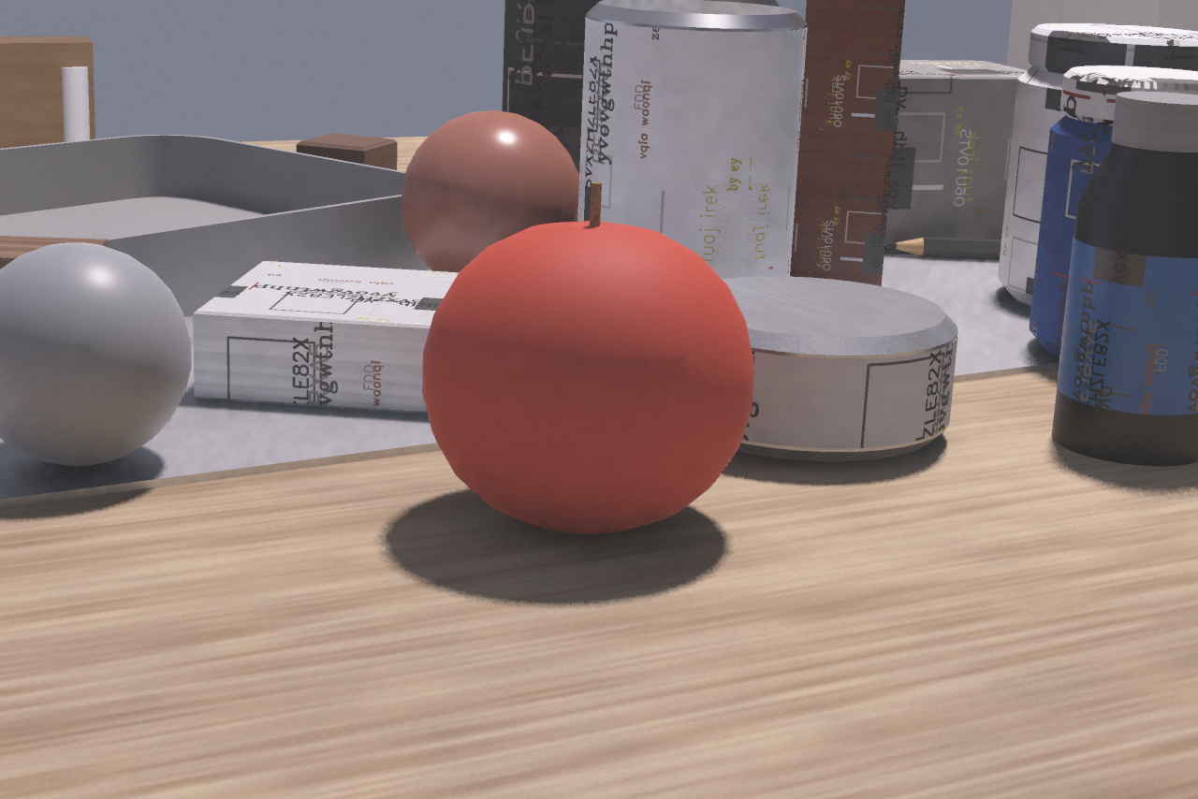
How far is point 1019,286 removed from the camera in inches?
28.05

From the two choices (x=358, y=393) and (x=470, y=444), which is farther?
(x=358, y=393)

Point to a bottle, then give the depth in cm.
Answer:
[1135, 293], 52.0 cm

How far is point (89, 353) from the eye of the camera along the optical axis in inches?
17.90

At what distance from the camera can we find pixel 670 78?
0.602 metres

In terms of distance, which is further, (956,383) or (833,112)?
(833,112)

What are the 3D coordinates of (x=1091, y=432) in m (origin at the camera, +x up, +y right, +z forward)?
(-0.009, 0.140, 0.535)

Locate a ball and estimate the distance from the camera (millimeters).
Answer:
(87, 354), 455 millimeters

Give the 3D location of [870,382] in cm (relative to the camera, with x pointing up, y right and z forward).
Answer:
(0.5, 7.3, 50.7)

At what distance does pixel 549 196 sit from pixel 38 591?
11.86 inches

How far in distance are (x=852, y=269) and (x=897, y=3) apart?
0.097 meters

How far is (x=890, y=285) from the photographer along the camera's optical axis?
742mm

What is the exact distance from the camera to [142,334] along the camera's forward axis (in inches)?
18.22

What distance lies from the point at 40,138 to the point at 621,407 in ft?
5.532

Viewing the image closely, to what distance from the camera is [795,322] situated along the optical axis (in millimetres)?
520

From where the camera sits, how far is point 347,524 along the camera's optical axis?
18.00 inches

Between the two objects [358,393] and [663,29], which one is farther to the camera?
[663,29]

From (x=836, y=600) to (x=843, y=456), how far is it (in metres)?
0.096

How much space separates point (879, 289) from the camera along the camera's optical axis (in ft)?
1.859
